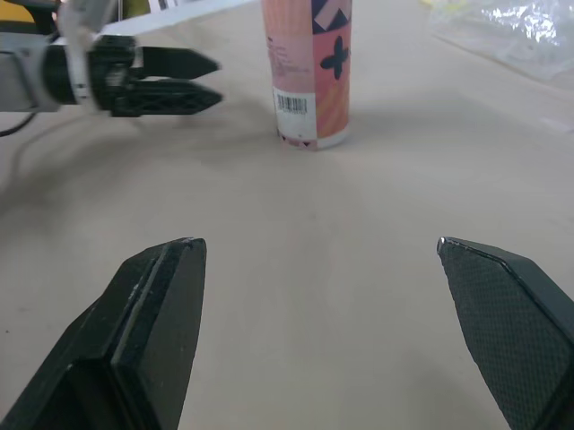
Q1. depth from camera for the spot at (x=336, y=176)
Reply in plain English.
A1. It's about 26.9 centimetres away.

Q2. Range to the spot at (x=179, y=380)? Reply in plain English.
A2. I'd say 7.2 centimetres.

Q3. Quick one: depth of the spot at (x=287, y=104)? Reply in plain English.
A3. I'd estimate 27.6 centimetres.

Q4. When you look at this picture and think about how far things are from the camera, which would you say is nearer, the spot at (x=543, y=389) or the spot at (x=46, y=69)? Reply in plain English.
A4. The spot at (x=543, y=389) is closer to the camera.

